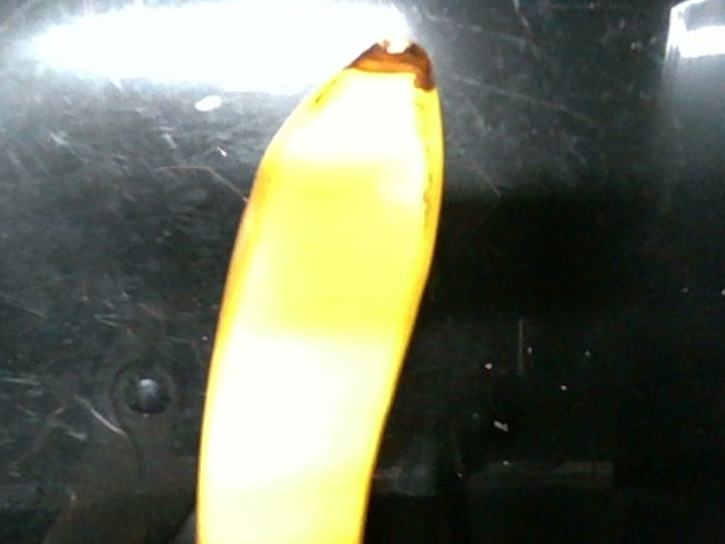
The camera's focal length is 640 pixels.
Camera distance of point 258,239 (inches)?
Maybe 4.2 in.
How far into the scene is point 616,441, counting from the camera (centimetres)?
Depth: 14.9 cm.
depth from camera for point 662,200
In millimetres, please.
Roughly 136 mm from the viewpoint.
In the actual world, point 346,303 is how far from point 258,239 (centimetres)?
About 1.8 cm, straight-line.
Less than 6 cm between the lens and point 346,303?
No
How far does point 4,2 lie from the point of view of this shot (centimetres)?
I'd estimate 13.1 cm.
